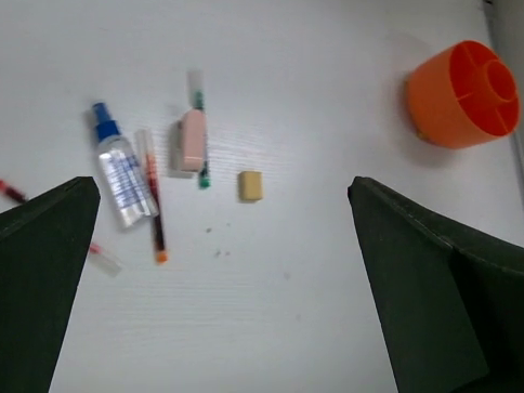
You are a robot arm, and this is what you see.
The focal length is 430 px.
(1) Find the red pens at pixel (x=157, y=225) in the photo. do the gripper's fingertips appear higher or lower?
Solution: higher
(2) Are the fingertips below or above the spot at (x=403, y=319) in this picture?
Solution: above
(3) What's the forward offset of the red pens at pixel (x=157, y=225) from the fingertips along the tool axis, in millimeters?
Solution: 123
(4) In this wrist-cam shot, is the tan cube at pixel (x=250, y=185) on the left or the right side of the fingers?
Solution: right
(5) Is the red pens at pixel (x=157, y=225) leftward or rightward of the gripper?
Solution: left
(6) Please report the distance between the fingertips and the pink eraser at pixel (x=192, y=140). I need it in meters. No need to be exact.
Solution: 0.30
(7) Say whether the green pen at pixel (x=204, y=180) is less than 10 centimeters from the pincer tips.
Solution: no
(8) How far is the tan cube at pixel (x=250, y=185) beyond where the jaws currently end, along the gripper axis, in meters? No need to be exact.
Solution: 0.19
